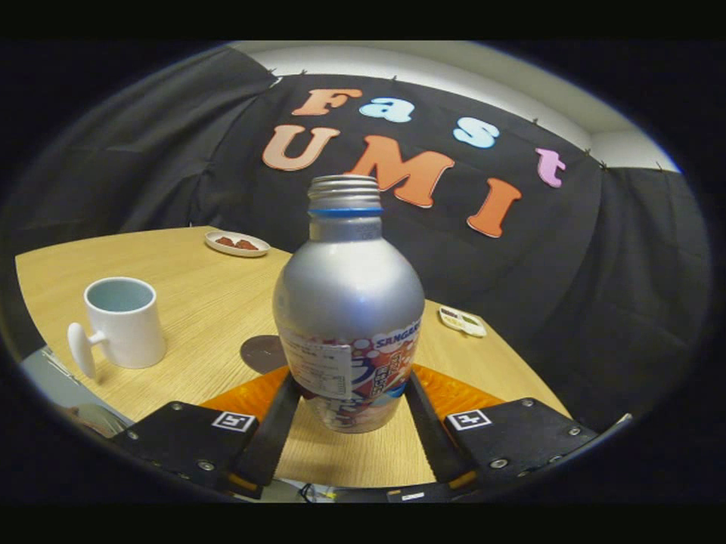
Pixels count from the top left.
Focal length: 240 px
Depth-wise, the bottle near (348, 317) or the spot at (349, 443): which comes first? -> bottle near (348, 317)
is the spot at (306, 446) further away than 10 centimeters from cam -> Yep.
